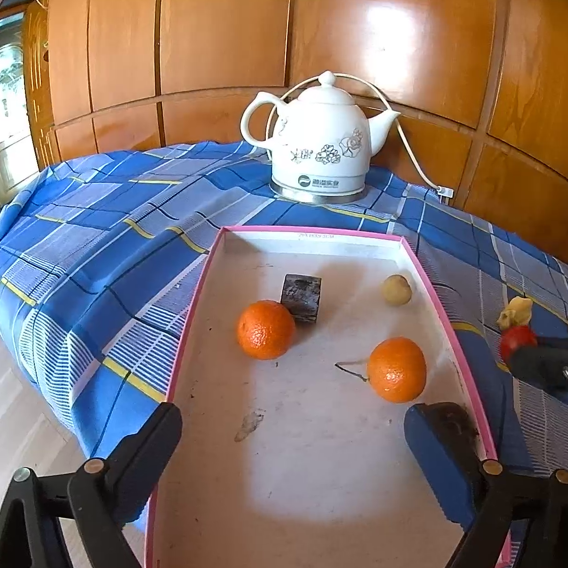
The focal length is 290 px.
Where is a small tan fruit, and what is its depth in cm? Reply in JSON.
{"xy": [397, 292], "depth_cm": 23.4}
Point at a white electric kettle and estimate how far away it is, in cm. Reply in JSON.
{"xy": [322, 146], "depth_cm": 32.7}
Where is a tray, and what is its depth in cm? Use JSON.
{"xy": [316, 507], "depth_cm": 13.6}
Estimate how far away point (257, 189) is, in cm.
41.1
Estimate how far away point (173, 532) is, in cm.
11.5
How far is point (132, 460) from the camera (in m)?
0.070
